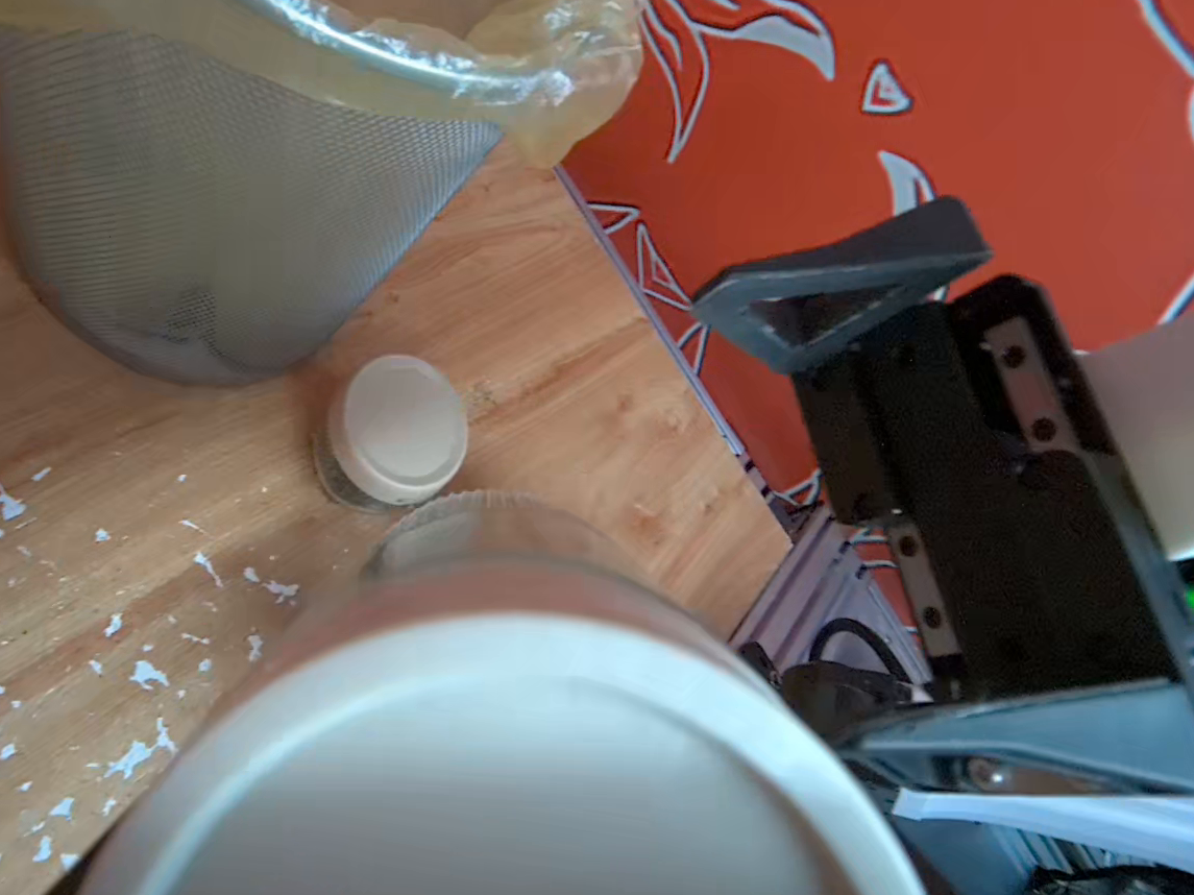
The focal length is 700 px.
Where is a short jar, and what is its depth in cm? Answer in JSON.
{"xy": [398, 430], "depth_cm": 40.9}
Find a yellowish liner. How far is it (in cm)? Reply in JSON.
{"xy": [553, 22], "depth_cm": 28.7}
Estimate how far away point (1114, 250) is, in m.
0.528
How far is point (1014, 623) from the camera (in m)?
0.190
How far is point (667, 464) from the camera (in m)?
0.649
